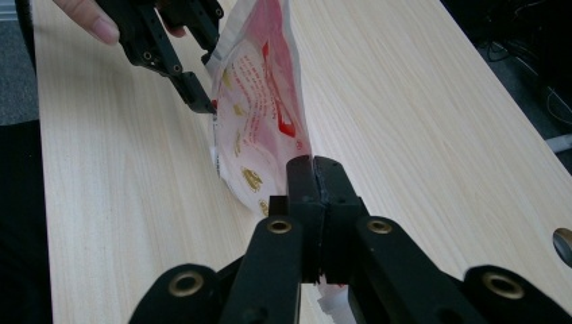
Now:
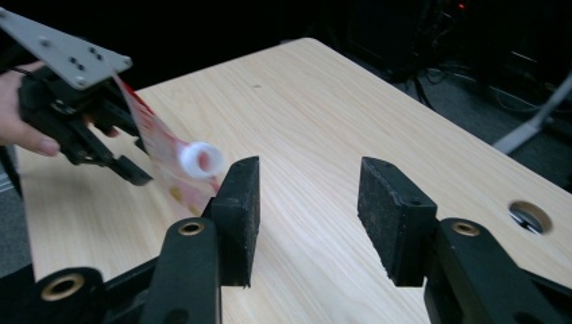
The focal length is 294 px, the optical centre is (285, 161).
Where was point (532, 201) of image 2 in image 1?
out of view
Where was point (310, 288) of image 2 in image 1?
hidden
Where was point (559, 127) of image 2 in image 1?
out of view
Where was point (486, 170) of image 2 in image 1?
[546, 186]
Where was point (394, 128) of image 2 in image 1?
[466, 105]
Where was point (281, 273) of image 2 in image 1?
hidden
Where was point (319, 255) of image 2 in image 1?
hidden
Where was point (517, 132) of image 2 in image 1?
[550, 143]
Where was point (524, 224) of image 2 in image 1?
[563, 256]
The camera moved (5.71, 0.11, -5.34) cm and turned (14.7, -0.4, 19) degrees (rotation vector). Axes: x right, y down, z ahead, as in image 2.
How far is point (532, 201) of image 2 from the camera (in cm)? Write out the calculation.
Match in image 1: out of view, so can't triangulate
Depth: about 38.6 cm
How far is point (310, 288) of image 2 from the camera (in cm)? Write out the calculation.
Match in image 1: hidden, so can't triangulate
Depth: about 30.5 cm
